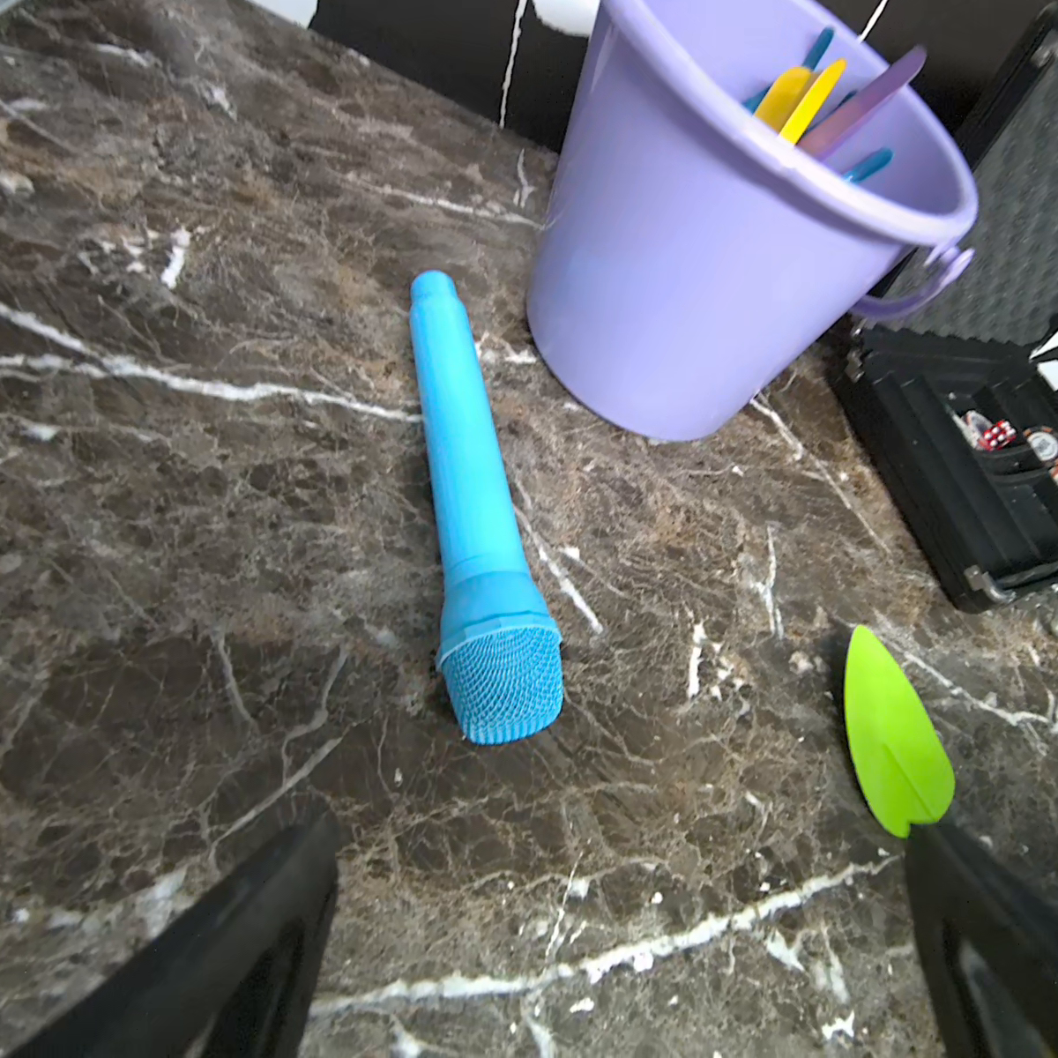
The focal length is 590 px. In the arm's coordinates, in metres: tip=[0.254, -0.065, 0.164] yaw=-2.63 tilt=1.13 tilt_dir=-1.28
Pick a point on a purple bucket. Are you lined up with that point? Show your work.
Purple bucket: pixel (664, 274)
Going straight down, the gripper lands at: (433, 911)
Error right in the image ≈ 0.041 m
Error up in the image ≈ 0.218 m
Image right, in the arm's axes = (cos(yaw), sin(yaw)) = (cos(-2.63), sin(-2.63)) = (-0.872, -0.490)
Image up, in the arm's axes = (-sin(yaw), cos(yaw)) = (0.490, -0.872)
Move = error right × image right + error up × image up = 0.041 × (-0.872, -0.490) + 0.218 × (0.490, -0.872) = (0.071, -0.210) m
Goal = tip + move = (0.254, -0.065) + (0.071, -0.210) = (0.325, -0.275) m
Length of the move = √(0.071² + (-0.210)²) = 0.222 m
Lined up (within 0.02 m)? 0.222 ≥ 0.02, so no
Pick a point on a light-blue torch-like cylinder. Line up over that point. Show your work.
Light-blue torch-like cylinder: pixel (472, 494)
Going straight down, the gripper lands at: (433, 911)
Error right in the image ≈ -0.015 m (as if seen from straight overhead; perspective puts the point's pixel right of the landing spot)
Error up in the image ≈ 0.140 m
Image right, in the arm's axes = (cos(yaw), sin(yaw)) = (cos(-2.63), sin(-2.63)) = (-0.872, -0.490)
Image up, in the arm's axes = (-sin(yaw), cos(yaw)) = (0.490, -0.872)
Move = error right × image right + error up × image up = -0.015 × (-0.872, -0.490) + 0.140 × (0.490, -0.872) = (0.082, -0.115) m
Goal = tip + move = (0.254, -0.065) + (0.082, -0.115) = (0.336, -0.180) m
Length of the move = √(0.082² + (-0.115)²) = 0.141 m
Lined up already (within 0.02 m)? 0.141 ≥ 0.02, so no
